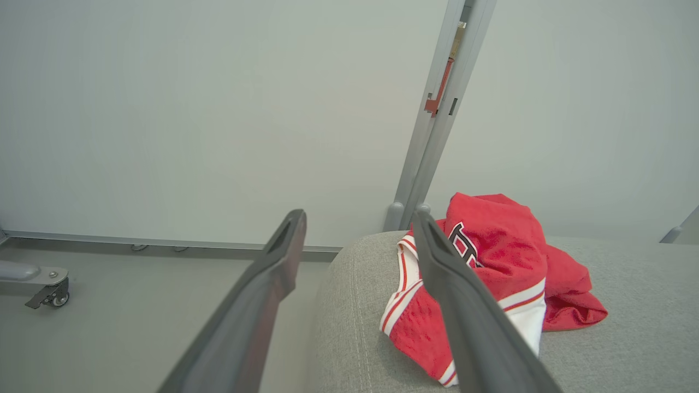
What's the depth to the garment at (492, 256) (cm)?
25.6

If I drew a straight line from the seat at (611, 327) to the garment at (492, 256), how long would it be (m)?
0.162

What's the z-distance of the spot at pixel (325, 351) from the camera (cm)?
29.3

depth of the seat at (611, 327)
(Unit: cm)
26.7

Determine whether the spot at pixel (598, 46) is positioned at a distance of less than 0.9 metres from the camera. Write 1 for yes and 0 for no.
1

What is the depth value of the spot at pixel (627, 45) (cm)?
51.6

